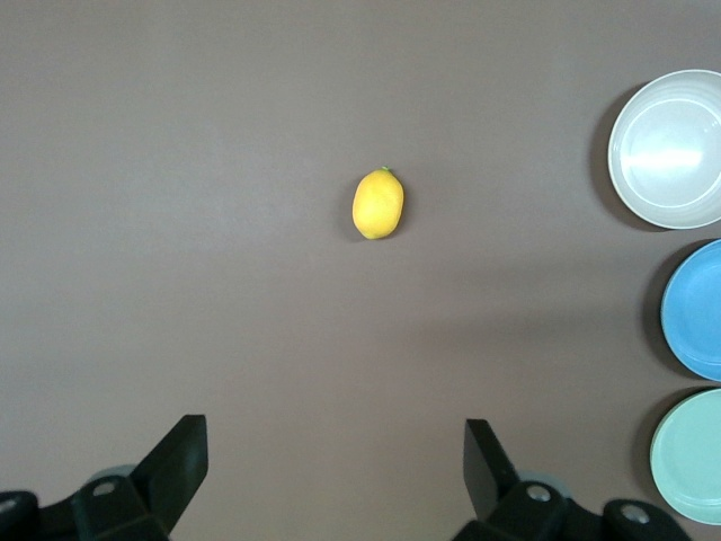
1. The gripper tips — how far from the lemon seen at (379, 194)?
About 39.3 cm
